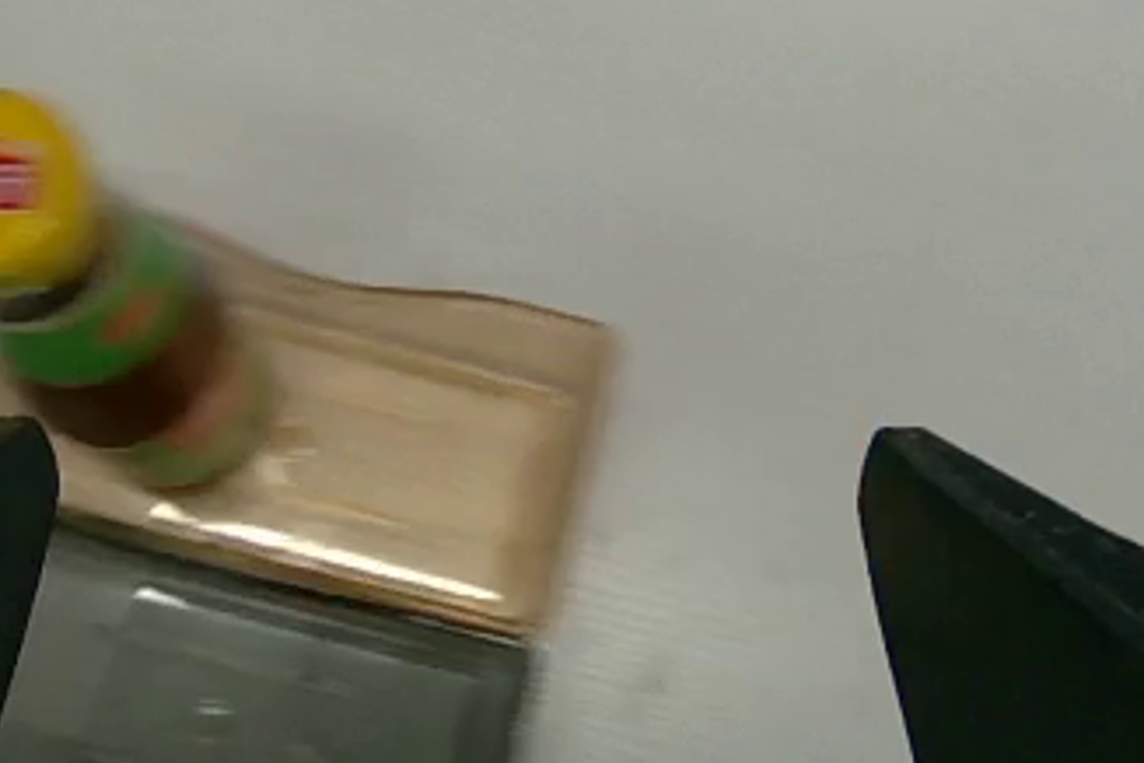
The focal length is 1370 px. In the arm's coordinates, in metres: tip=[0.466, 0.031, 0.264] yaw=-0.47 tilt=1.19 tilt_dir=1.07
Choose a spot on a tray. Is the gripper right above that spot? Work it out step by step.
Tray: at (243, 729)
Where the gripper would land: (413, 605)
Gap right in the image ≈ -0.044 m
Gap up in the image ≈ -0.028 m
Image right, in the arm's axes = (cos(yaw), sin(yaw)) = (cos(-0.47), sin(-0.47)) = (0.892, -0.453)
Image up, in the arm's axes = (-sin(yaw), cos(yaw)) = (0.453, 0.892)
Move = gap right × image right + gap up × image up = -0.044 × (0.892, -0.453) + (-0.028) × (0.453, 0.892) = (-0.052, -0.005) m
Goal = tip + move = (0.466, 0.031) + (-0.052, -0.005) = (0.414, 0.026) m
Length of the move = √((-0.052)² + (-0.005)²) = 0.052 m
Lined up (within 0.02 m)? 0.052 ≥ 0.02, so no
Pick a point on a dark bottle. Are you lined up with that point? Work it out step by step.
Dark bottle: at (103, 327)
Where the gripper would land: (413, 605)
Gap right in the image ≈ -0.061 m
Gap up in the image ≈ 0.042 m
Image right, in the arm's axes = (cos(yaw), sin(yaw)) = (cos(-0.47), sin(-0.47)) = (0.892, -0.453)
Image up, in the arm's axes = (-sin(yaw), cos(yaw)) = (0.453, 0.892)
Move = gap right × image right + gap up × image up = -0.061 × (0.892, -0.453) + 0.042 × (0.453, 0.892) = (-0.035, 0.065) m
Goal = tip + move = (0.466, 0.031) + (-0.035, 0.065) = (0.431, 0.096) m
Length of the move = √((-0.035)² + 0.065²) = 0.074 m
Lined up (within 0.02 m)? 0.074 ≥ 0.02, so no
